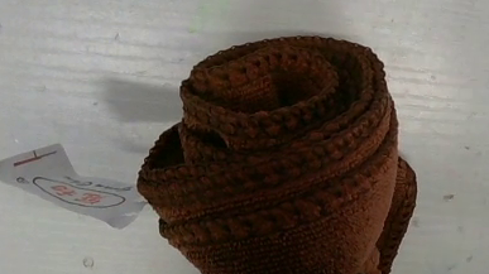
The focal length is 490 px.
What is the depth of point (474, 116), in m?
0.164
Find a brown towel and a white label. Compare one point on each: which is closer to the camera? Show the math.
Brown towel: at (278, 186), depth ~ 9.9 cm
White label: at (42, 171), depth ~ 16.1 cm
Comparison: 9.9 < 16.1
Closer: brown towel
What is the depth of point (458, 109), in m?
0.163
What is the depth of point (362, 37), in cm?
14.8
